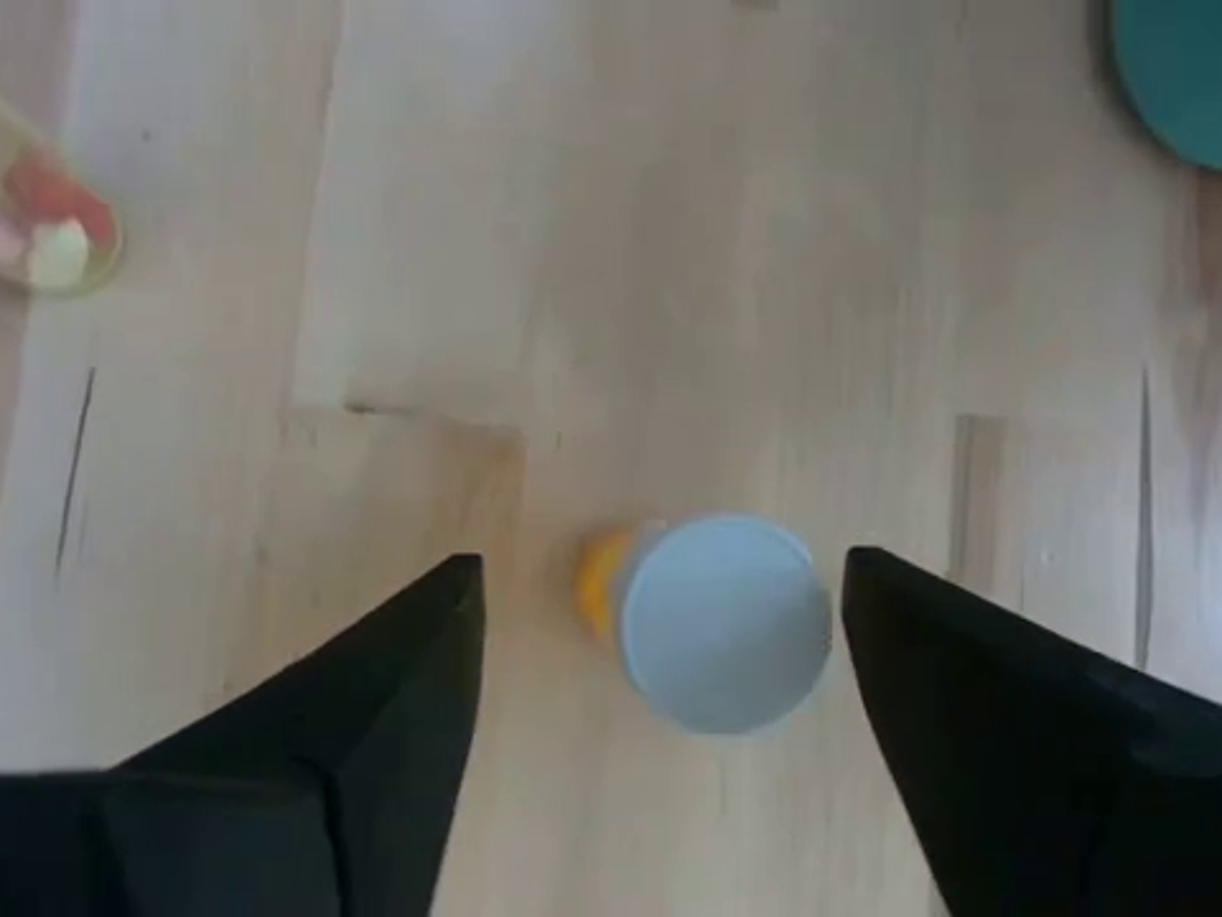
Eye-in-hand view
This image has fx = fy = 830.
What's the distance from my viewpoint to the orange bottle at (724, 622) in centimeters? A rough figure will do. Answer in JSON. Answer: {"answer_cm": 9}
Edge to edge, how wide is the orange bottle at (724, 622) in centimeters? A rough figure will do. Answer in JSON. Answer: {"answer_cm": 3}
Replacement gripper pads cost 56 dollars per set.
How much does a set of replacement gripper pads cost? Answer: A set of replacement gripper pads costs 56 dollars.
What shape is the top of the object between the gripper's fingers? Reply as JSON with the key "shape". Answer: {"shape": "circle"}
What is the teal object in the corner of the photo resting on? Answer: The teal object is resting on a wooden surface.
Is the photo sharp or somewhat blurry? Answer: The photo is somewhat blurry, with soft detail.
